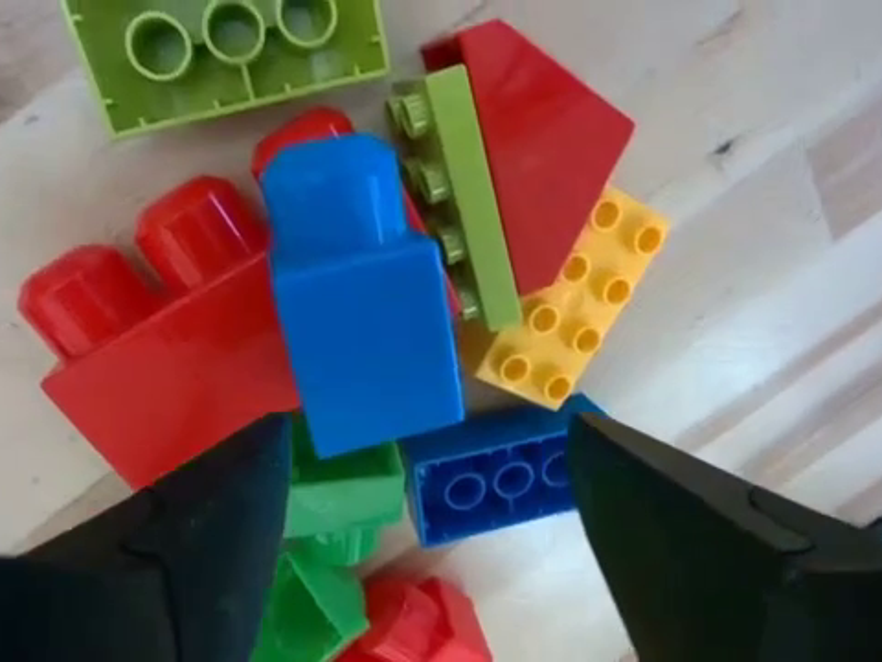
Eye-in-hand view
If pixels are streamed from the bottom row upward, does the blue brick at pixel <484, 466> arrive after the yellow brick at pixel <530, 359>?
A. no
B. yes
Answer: A
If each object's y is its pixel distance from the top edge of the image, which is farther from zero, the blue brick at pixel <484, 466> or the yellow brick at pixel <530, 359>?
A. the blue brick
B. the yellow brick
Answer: A
